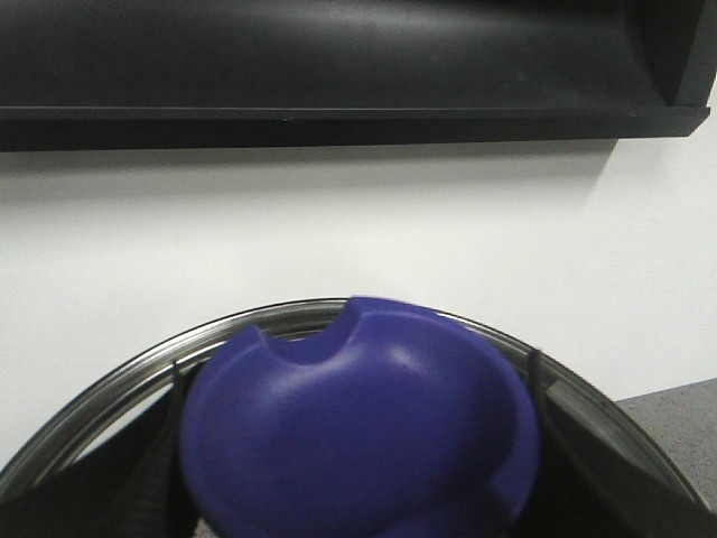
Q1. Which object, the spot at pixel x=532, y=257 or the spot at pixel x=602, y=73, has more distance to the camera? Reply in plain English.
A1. Depth comparison of the spot at pixel x=532, y=257 and the spot at pixel x=602, y=73: the farther is the spot at pixel x=532, y=257.

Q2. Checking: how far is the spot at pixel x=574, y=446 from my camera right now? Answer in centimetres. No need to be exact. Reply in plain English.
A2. The z-distance from the camera to the spot at pixel x=574, y=446 is 8 cm.

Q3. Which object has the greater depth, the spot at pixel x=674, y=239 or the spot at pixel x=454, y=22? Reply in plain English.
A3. When the spot at pixel x=674, y=239 and the spot at pixel x=454, y=22 are compared by camera distance, the farther is the spot at pixel x=674, y=239.

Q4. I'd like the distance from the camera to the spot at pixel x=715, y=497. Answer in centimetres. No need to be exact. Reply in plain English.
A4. Seen from the camera, the spot at pixel x=715, y=497 lies at a depth of 48 cm.

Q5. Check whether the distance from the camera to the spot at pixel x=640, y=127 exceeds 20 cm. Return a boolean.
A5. true

